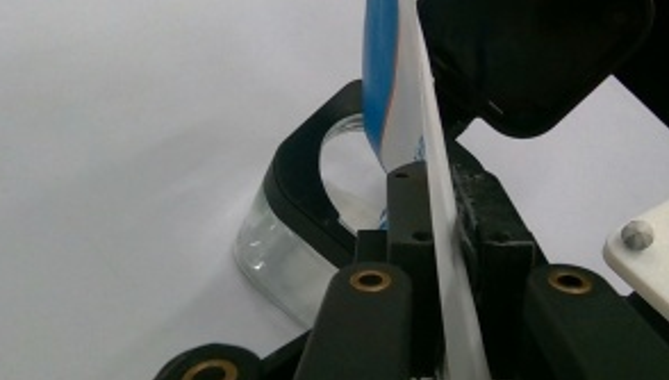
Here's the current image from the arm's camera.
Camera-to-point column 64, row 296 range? about 202 mm
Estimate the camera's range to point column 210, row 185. about 245 mm
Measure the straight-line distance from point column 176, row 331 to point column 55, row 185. about 81 mm
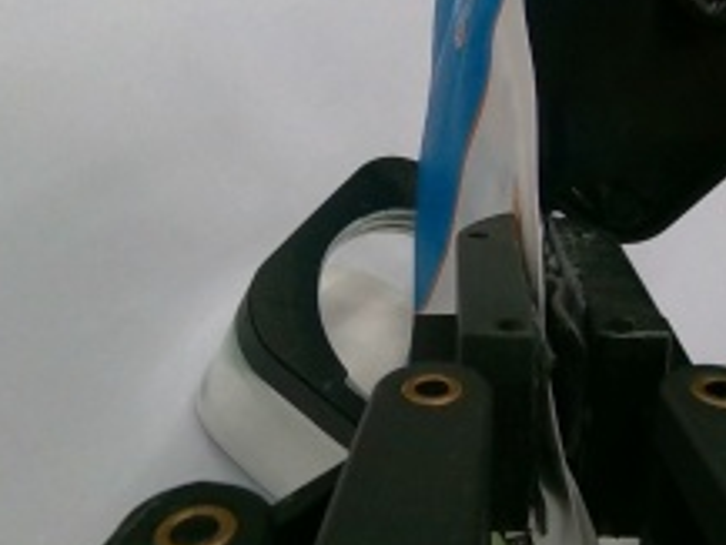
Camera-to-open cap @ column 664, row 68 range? about 168 mm
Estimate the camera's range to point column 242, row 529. about 61 mm
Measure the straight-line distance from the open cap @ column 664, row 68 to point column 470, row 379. about 126 mm
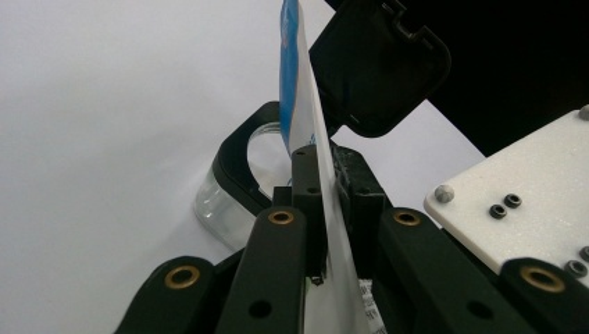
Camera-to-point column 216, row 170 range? about 163 mm
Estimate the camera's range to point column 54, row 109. about 212 mm
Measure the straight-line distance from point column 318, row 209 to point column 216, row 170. about 92 mm
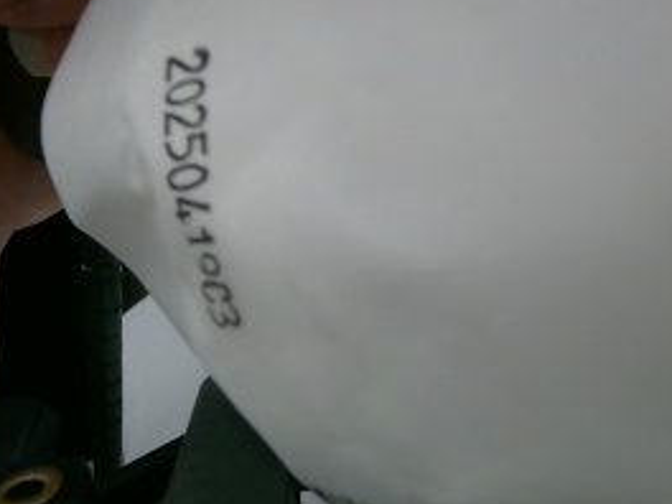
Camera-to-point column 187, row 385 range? about 304 mm
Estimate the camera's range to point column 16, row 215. about 138 mm
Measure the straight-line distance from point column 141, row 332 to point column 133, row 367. about 32 mm
